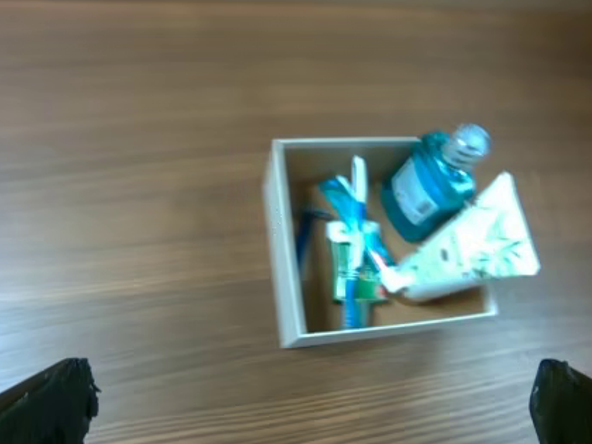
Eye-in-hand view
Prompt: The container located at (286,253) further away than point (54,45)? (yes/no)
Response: No

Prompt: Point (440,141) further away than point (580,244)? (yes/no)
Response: No

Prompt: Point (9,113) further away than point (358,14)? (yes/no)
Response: No

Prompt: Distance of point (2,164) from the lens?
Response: Around 19.4in

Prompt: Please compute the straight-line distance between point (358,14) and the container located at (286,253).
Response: Around 16.4in

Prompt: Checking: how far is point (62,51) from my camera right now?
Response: Around 21.7in

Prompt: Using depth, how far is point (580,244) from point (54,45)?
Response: Around 27.3in

